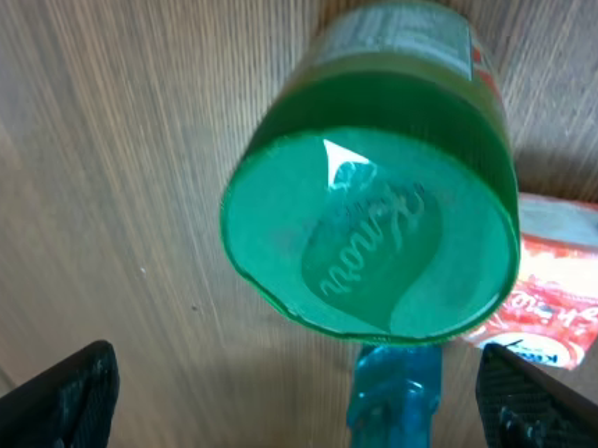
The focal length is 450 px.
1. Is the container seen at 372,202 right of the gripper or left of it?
Right
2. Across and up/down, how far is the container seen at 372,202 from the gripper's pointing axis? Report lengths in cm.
1.5 cm to the right and 3.4 cm up
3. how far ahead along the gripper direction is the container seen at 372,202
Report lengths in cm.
0.8 cm
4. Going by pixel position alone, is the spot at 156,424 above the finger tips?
No
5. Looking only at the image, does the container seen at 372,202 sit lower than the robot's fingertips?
No
